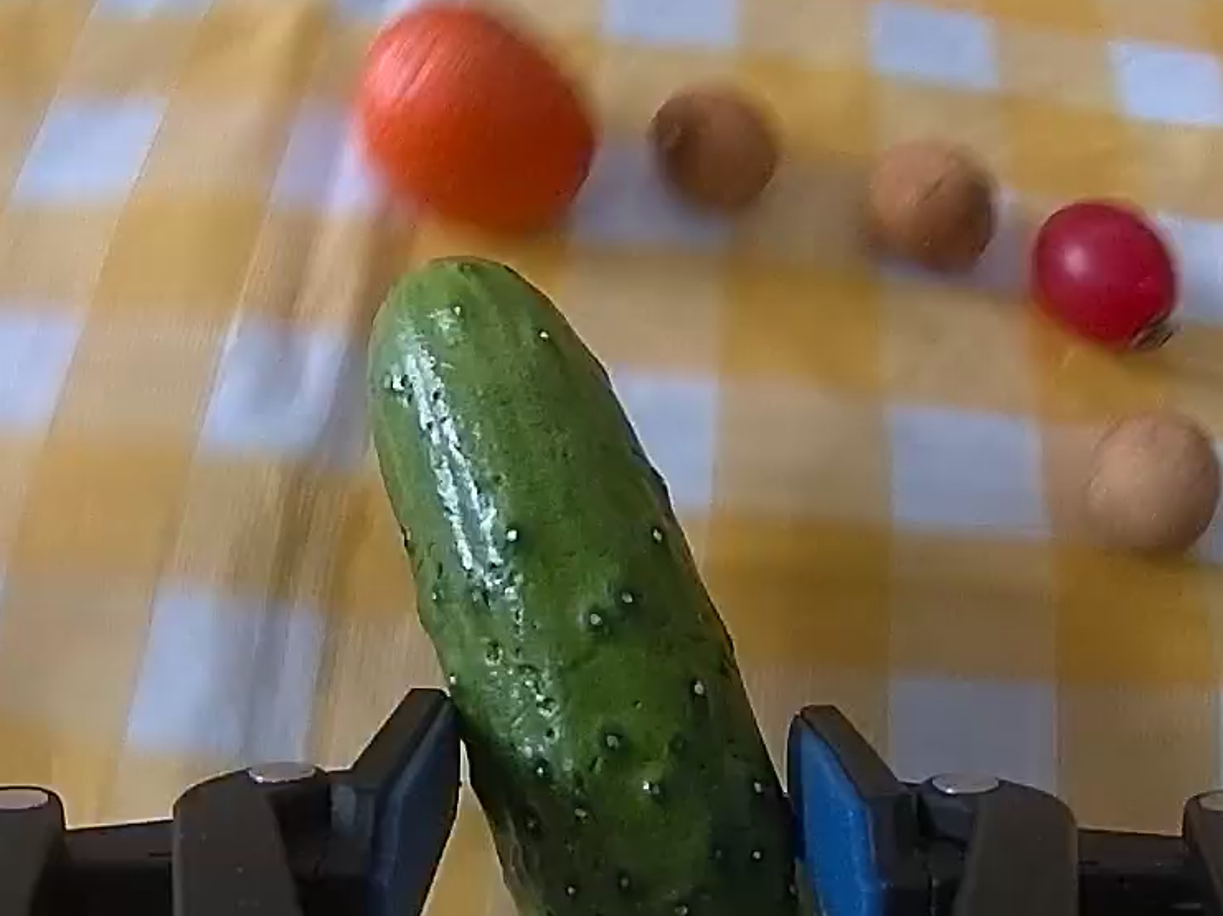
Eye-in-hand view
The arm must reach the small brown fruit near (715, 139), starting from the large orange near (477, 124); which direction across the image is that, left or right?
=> Right
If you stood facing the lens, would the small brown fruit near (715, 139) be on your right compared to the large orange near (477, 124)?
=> No
